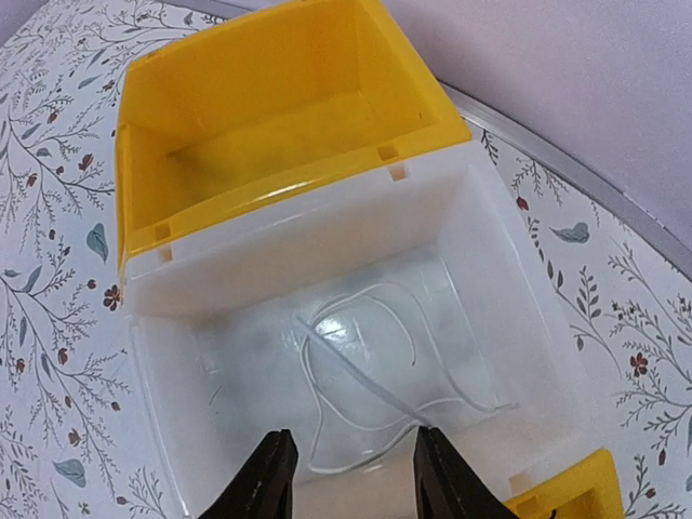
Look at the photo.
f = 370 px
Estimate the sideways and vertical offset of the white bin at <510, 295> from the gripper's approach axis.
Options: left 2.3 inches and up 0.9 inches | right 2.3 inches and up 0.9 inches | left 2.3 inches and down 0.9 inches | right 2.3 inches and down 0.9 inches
right 2.3 inches and up 0.9 inches
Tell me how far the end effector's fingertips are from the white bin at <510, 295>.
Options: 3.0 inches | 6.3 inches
3.0 inches
